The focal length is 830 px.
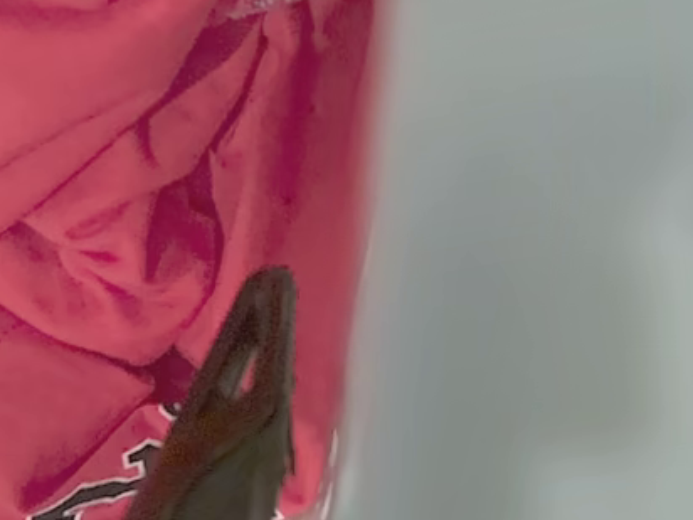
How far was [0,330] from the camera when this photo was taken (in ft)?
0.672

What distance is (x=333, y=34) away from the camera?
0.188 meters

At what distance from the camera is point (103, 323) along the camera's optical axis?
0.670ft

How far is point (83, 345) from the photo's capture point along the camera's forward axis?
20.7cm

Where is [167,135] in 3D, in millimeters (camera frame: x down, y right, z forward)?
(-28, -41, 185)

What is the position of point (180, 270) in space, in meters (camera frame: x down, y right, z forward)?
(0.002, -0.041, 0.203)

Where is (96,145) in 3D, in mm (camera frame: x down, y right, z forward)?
(-25, -54, 175)

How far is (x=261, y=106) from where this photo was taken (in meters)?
0.189

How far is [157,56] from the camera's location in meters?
0.156

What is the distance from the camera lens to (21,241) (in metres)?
0.198

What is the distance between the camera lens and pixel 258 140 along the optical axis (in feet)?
0.631

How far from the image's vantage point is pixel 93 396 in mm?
212
